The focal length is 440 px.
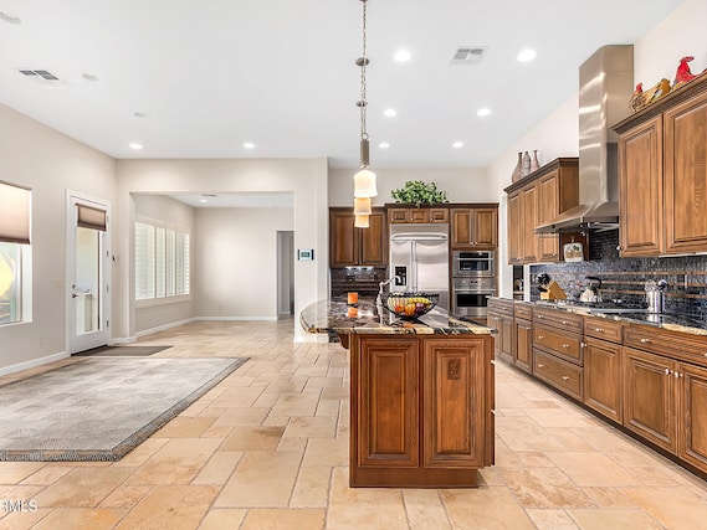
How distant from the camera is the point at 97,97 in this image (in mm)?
4678

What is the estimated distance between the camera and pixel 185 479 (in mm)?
2454

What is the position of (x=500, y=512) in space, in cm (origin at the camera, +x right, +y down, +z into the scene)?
(72, 121, 214)

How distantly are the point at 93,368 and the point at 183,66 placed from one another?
3729mm

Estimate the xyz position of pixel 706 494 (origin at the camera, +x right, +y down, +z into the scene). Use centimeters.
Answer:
(184, 120, 230)

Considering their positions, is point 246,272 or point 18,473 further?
point 246,272

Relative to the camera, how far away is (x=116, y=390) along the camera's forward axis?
4278 mm

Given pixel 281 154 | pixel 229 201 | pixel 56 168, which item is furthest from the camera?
pixel 229 201

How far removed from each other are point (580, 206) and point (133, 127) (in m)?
5.34

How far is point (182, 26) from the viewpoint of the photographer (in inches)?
132

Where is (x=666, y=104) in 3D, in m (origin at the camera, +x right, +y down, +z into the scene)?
(2.05, -1.05, 2.88)

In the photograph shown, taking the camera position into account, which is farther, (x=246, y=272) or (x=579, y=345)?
(x=246, y=272)

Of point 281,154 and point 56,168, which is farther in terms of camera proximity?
point 281,154

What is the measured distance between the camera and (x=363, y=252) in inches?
298

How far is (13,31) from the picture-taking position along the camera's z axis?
3.42 meters

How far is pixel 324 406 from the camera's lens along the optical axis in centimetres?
381

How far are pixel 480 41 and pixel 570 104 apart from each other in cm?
180

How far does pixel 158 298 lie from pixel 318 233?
397cm

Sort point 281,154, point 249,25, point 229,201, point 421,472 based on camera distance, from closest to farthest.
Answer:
point 421,472 < point 249,25 < point 281,154 < point 229,201

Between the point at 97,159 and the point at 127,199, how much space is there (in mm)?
764

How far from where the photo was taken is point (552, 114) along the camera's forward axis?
5243 millimetres

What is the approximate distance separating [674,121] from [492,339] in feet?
6.29

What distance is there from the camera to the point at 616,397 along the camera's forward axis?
310 centimetres
